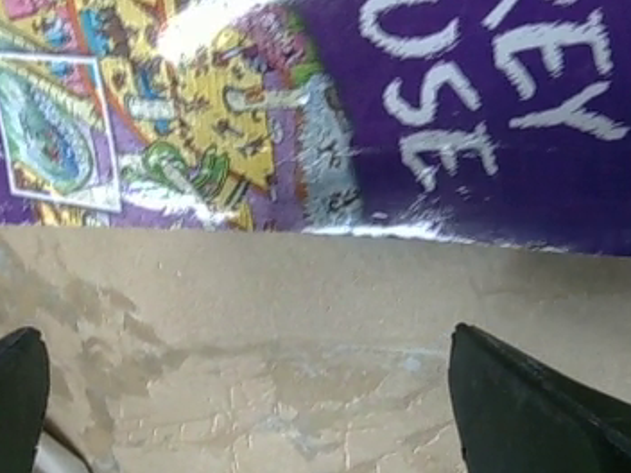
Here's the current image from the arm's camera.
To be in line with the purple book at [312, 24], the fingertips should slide 0.012 m to the right.
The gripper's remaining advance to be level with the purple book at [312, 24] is 0.034 m.
